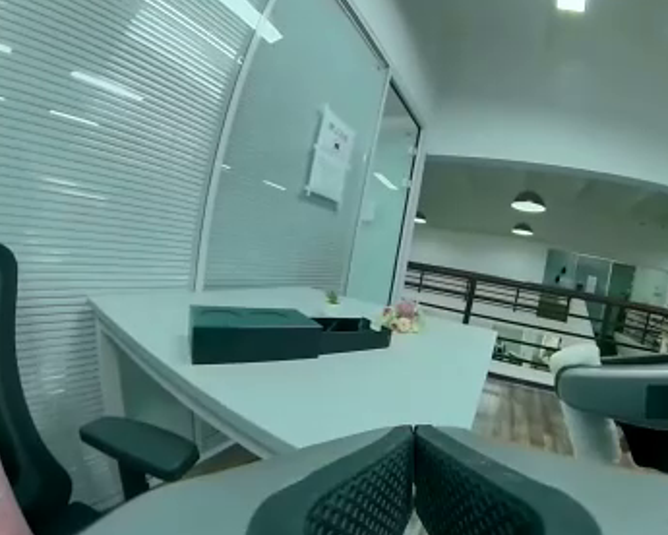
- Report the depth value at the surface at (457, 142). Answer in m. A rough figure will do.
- 2.80 metres
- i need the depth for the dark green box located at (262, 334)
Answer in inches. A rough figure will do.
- 22 inches
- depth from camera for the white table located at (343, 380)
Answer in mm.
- 518 millimetres
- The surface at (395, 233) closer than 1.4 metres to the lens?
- no
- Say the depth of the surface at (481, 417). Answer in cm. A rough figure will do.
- 176 centimetres
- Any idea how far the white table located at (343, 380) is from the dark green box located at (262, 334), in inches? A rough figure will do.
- 7 inches
